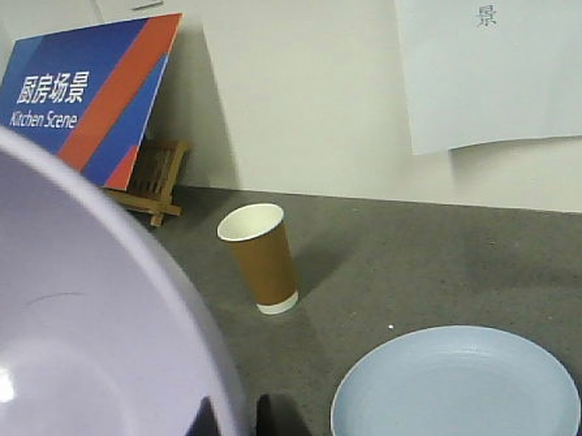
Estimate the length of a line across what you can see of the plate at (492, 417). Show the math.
Real span ≈ 22.0 cm
Edge pixels: (331, 417), (580, 417)
Span in pixels = 580 - 331 = 249 px
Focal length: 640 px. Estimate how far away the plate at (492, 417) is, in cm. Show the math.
Distance from the camera = focal length × real span / span in pixels = 640 × 22.0 / 249 = 56.5 cm
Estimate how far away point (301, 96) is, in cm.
101.8
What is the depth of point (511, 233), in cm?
85.3
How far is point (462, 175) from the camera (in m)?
0.92
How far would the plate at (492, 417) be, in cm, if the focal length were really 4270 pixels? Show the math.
Distance from the camera = focal length × real span / span in pixels = 4270 × 22.0 / 249 = 377.3 cm
